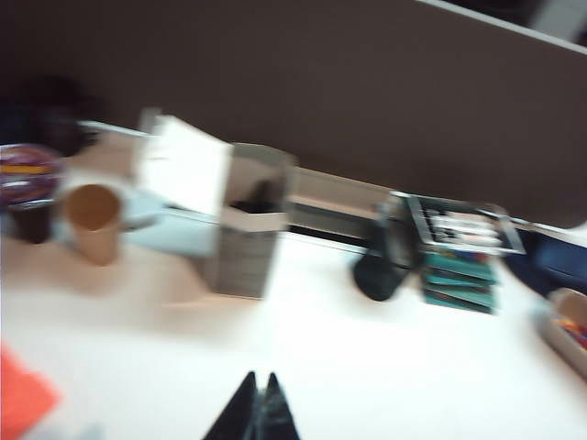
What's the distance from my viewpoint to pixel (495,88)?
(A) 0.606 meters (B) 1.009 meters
A
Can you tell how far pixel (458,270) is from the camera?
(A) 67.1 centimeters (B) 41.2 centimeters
A
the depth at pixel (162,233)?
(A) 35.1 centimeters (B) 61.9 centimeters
B
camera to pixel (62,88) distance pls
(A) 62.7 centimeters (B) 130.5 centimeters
A
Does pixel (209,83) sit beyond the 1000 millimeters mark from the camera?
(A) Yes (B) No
B
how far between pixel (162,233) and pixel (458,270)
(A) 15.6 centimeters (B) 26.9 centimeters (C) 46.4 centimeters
C
